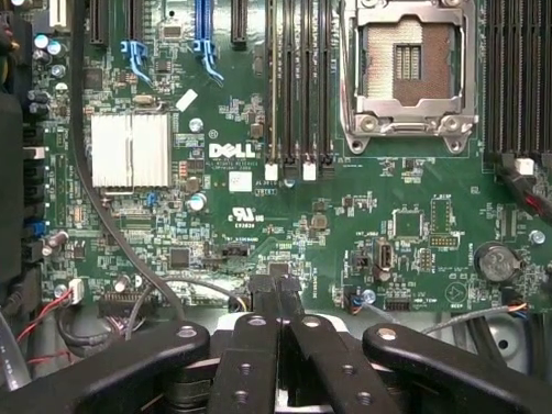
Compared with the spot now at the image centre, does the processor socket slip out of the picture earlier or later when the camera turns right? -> later
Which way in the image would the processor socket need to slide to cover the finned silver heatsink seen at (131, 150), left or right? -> left
